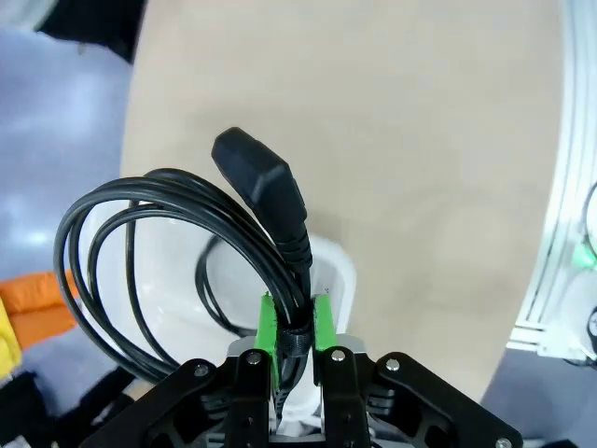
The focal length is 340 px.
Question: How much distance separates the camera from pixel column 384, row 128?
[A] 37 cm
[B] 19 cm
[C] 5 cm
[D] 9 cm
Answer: [A]

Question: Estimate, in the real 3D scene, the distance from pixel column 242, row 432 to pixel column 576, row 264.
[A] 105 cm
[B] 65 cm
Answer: [B]

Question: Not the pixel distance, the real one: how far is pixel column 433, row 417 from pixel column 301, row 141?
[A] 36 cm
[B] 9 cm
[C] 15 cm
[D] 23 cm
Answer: [A]

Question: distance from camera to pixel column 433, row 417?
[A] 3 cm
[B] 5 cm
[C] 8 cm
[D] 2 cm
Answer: [C]

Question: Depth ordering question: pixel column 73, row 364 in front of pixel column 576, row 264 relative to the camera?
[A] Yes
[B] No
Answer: [B]

